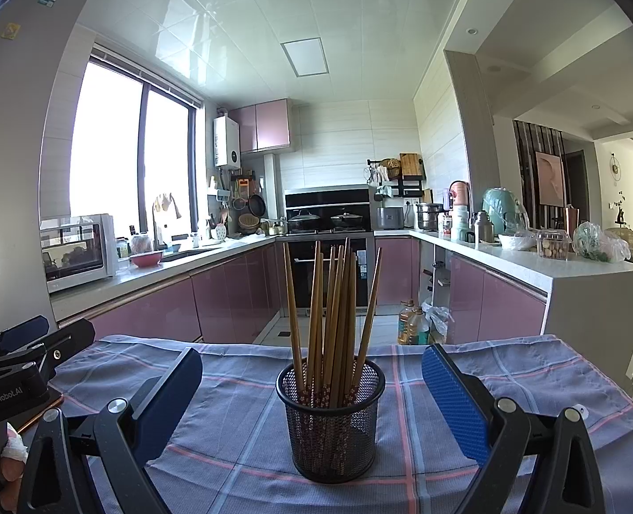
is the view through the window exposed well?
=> no, the window is blown out to plain white, so you can't see anything outside.
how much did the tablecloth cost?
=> can't tell from a photo
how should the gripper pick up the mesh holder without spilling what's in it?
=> grip its sides gently, keep it upright
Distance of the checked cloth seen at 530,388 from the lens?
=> around 0.24 m
